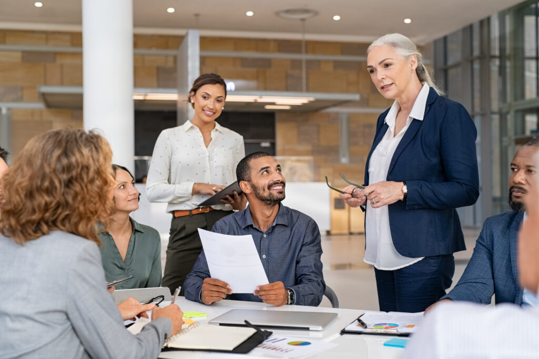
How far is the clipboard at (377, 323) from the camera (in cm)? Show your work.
Edges: (341, 333), (423, 312)
Real span ≈ 26.4 cm
Apparent span = sqrt((423 - 341)^2 + (333 - 312)^2) = 85 px
Focal length ≈ 750 px
Distance = focal length * real span / apparent span = 750 * 26.4 / 85 = 232.9 cm
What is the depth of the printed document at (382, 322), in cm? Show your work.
Edges: (348, 324), (419, 324)
Real span ≈ 21.8 cm
Apparent span = 419 - 348 = 71 px
Distance = focal length * real span / apparent span = 750 * 21.8 / 71 = 230.3 cm
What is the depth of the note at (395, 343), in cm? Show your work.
Edges: (384, 341), (407, 343)
Real span ≈ 6.2 cm
Apparent span = sqrt((407 - 384)^2 + (343 - 341)^2) = 23 px
Distance = focal length * real span / apparent span = 750 * 6.2 / 23 = 202.2 cm
